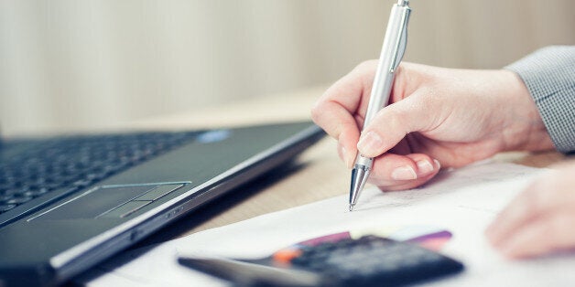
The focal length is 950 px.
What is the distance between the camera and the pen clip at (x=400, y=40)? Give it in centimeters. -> About 53.7 cm.
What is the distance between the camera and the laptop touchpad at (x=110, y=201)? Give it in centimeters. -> About 51.2 cm.
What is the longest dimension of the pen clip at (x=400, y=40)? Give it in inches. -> About 1.5 in.
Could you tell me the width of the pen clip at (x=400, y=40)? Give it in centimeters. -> About 0.5 cm.
